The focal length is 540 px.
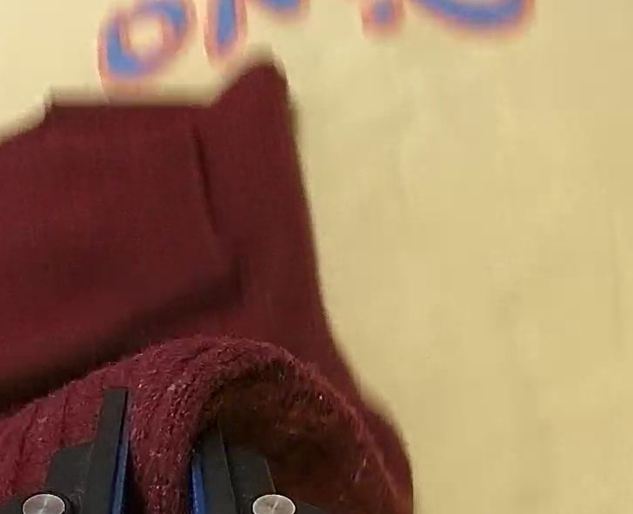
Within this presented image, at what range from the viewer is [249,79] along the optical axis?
1.028 ft

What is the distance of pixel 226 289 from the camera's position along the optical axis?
0.252 metres

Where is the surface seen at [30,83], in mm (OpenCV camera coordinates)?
(-217, -139, 363)

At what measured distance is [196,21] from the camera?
37.3 centimetres

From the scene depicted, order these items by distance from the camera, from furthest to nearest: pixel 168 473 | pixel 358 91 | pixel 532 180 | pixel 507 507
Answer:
1. pixel 358 91
2. pixel 532 180
3. pixel 507 507
4. pixel 168 473

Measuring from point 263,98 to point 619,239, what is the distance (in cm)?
22.0

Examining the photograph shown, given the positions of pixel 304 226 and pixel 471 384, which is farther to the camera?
pixel 304 226

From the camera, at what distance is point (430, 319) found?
0.839ft

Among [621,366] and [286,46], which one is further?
[286,46]

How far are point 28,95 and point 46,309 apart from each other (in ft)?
0.644

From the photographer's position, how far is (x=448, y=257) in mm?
269

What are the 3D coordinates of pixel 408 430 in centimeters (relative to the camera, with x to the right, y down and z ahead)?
(4.4, 7.6, 23.3)

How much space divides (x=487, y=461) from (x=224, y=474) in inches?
6.93

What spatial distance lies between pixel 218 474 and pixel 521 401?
19.0cm

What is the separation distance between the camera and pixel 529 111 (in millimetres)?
307

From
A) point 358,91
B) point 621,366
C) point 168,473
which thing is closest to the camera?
point 168,473

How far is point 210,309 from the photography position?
249mm

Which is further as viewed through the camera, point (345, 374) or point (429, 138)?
point (429, 138)

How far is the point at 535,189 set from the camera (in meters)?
0.282

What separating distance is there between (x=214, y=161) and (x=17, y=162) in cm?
13.9

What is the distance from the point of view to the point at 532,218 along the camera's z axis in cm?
27.5

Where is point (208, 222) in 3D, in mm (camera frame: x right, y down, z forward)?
(-55, -18, 270)

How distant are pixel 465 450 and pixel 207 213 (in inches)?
6.76
